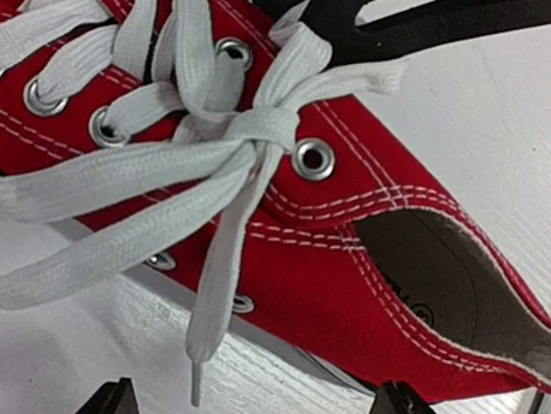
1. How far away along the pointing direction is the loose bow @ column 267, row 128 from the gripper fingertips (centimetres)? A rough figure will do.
3
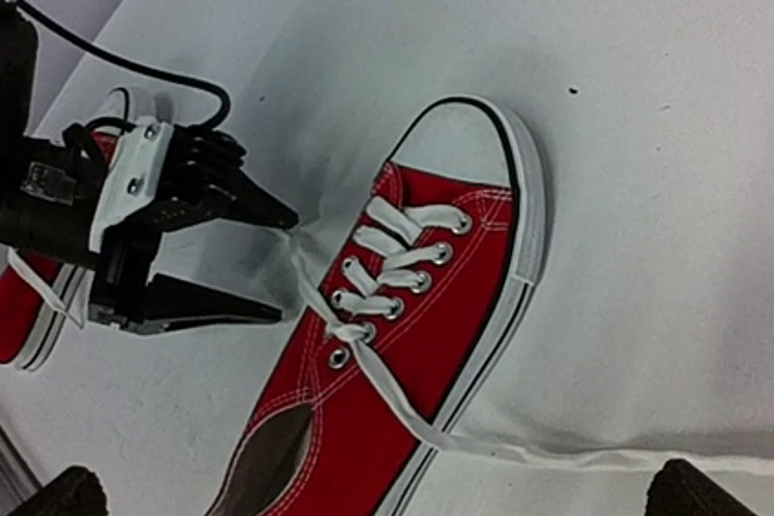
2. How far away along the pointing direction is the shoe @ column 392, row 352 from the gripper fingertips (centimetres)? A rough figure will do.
13
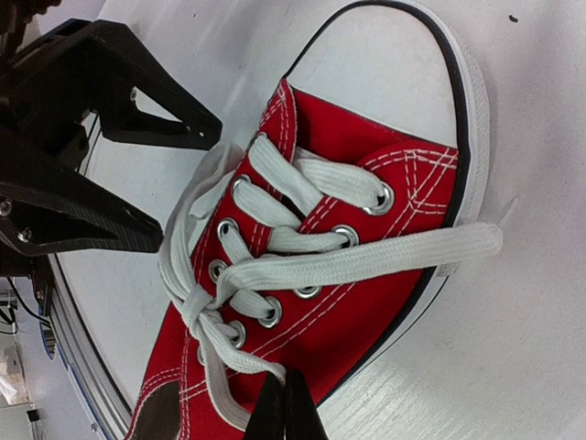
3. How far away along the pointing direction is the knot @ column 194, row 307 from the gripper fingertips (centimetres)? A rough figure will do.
1
